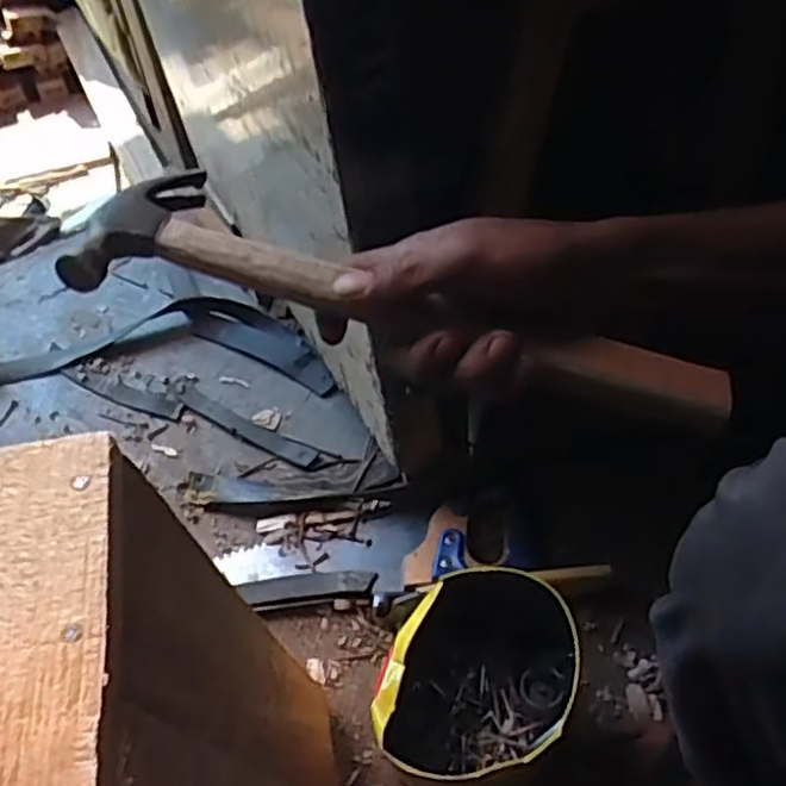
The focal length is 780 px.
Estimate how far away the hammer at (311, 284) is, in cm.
39.6
